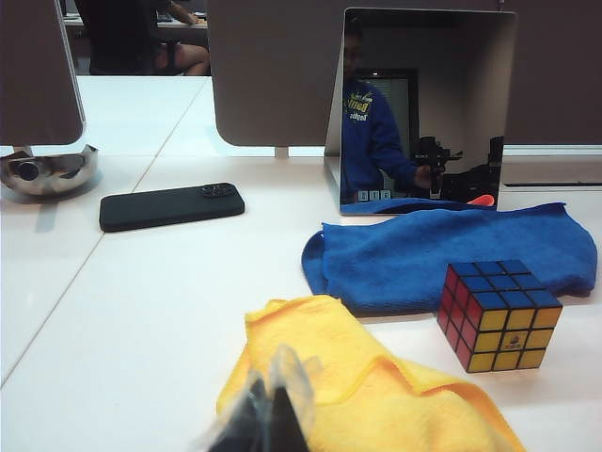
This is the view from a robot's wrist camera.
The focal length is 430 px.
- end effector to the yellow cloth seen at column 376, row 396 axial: 108 mm
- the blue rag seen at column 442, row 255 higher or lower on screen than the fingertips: higher
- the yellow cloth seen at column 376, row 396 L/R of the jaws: right
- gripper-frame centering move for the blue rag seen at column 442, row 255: right 142 mm, down 156 mm
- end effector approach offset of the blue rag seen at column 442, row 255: 302 mm
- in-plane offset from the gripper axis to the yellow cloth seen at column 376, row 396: right 48 mm, down 130 mm
